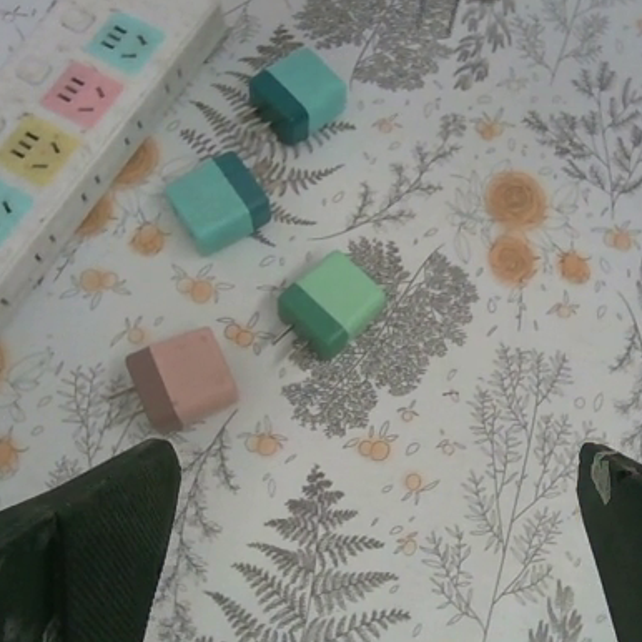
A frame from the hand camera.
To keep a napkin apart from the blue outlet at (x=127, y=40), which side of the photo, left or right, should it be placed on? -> Right
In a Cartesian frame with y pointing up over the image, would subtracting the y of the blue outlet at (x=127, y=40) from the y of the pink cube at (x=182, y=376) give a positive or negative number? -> Negative
